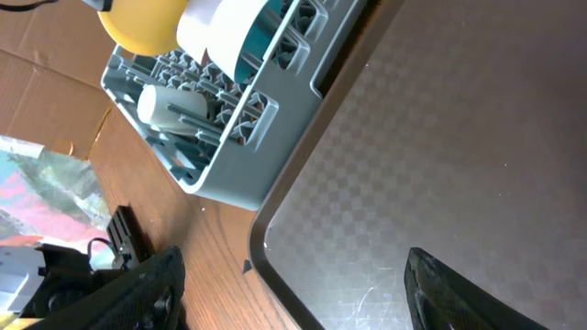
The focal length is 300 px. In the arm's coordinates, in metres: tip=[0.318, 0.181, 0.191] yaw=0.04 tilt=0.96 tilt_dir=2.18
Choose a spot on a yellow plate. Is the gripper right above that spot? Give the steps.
Yellow plate: pixel (139, 22)
Going straight down, the gripper lands at: (439, 268)
Offset right in the picture ≈ -0.293 m
Offset up in the picture ≈ 0.311 m
Picture right, in the arm's axes = (cos(yaw), sin(yaw)) = (cos(0.04), sin(0.04)) = (0.999, 0.040)
Picture up, in the arm's axes = (-sin(yaw), cos(yaw)) = (-0.040, 0.999)
Move = offset right × picture right + offset up × picture up = -0.293 × (0.999, 0.040) + 0.311 × (-0.040, 0.999) = (-0.305, 0.299) m
Target = tip + move = (0.318, 0.181) + (-0.305, 0.299) = (0.013, 0.480) m
Distance to move = √((-0.305)² + 0.299²) = 0.427 m
Lined up (within 0.02 m)? 0.427 ≥ 0.02, so no
